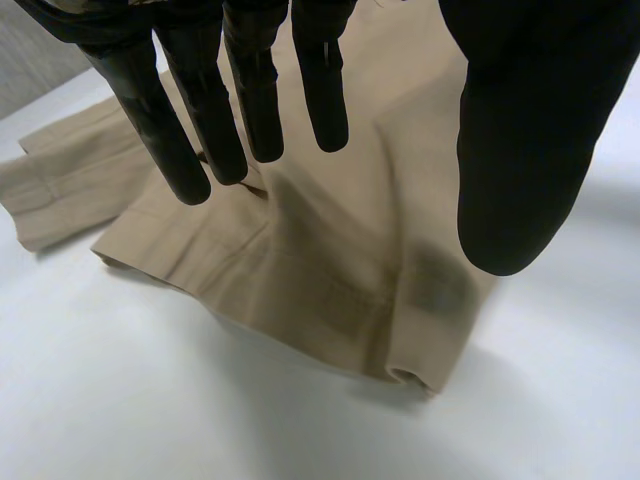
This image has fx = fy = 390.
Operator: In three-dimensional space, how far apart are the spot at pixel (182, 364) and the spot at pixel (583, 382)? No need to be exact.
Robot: 19 centimeters
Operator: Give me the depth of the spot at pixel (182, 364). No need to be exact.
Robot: 20 centimeters
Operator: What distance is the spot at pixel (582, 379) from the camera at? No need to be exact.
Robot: 17 centimeters
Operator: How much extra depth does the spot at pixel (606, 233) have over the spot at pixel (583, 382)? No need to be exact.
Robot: 4 centimeters
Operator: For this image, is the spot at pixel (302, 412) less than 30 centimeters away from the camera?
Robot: yes
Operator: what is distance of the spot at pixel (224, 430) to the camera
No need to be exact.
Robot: 18 centimeters
